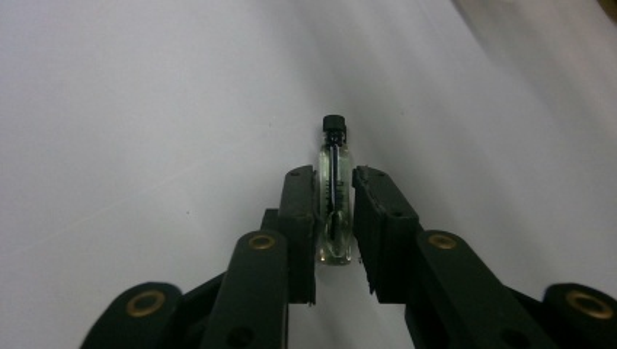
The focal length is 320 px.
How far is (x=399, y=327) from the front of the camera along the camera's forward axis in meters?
0.108

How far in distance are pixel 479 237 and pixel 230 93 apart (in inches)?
4.23

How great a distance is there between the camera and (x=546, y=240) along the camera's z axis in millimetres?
121

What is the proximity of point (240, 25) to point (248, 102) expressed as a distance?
3.2 centimetres

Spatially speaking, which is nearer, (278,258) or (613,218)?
(278,258)

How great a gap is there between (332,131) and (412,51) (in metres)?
0.063

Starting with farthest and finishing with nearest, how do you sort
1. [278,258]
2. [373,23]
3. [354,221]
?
1. [373,23]
2. [354,221]
3. [278,258]

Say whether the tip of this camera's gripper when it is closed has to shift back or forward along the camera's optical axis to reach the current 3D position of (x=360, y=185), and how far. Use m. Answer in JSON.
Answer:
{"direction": "back", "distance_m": 0.027}

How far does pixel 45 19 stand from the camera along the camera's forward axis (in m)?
0.115

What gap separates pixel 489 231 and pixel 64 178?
152 mm

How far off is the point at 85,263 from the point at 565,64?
20.3cm

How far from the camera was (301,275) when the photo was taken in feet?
0.233

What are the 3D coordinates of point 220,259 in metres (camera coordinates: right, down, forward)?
(-0.029, 0.029, 0.106)

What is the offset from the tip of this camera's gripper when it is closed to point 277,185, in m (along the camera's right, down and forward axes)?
(-0.020, -0.003, 0.001)

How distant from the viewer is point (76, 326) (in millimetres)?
97

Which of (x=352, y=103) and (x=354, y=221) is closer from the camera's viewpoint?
(x=354, y=221)

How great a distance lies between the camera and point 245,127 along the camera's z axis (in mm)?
116

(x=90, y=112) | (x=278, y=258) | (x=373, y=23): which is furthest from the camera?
(x=373, y=23)

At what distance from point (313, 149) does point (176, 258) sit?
60 millimetres

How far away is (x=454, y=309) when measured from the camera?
5.0cm

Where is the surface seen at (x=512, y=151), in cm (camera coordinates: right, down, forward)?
(8.3, -0.9, 12.7)

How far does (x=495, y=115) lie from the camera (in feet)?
0.423

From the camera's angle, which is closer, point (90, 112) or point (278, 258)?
point (278, 258)

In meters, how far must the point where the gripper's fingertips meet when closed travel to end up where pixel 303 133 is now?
0.025

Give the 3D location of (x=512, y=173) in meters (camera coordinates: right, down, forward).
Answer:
(0.081, 0.000, 0.125)

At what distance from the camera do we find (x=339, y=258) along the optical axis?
0.295 ft

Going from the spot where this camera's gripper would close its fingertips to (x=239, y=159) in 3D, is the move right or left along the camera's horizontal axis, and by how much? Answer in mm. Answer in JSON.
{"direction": "left", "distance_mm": 33}
